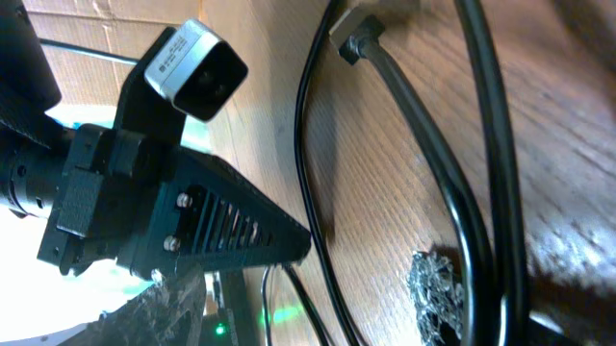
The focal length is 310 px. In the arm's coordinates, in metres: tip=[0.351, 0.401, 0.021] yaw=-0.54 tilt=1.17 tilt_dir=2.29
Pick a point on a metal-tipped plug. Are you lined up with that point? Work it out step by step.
Metal-tipped plug: pixel (358, 27)
Going straight down, the gripper lands at: (393, 266)
Offset right in the image ≈ -0.005 m
Offset up in the image ≈ 0.079 m
Image right, in the arm's axes = (cos(yaw), sin(yaw)) = (cos(-0.54), sin(-0.54)) = (0.858, -0.514)
Image up, in the arm's axes = (-sin(yaw), cos(yaw)) = (0.514, 0.858)
Move = offset right × image right + offset up × image up = -0.005 × (0.858, -0.514) + 0.079 × (0.514, 0.858) = (0.036, 0.070) m
Goal = tip + move = (0.351, 0.401) + (0.036, 0.070) = (0.387, 0.471) m
Distance to move = √(0.036² + 0.070²) = 0.079 m
Lined up (within 0.02 m)? 0.079 ≥ 0.02, so no
